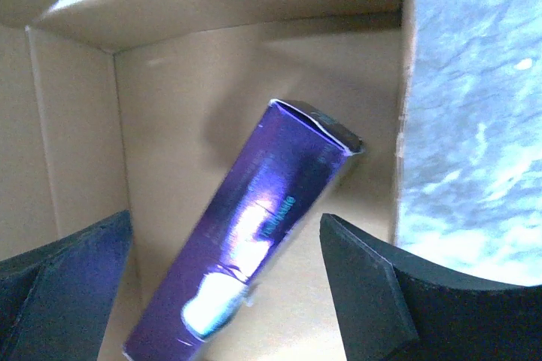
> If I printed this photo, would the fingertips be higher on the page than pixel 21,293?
yes
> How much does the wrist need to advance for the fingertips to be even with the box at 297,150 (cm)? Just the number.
1.0
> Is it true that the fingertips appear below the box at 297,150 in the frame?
yes
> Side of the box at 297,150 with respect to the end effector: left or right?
right
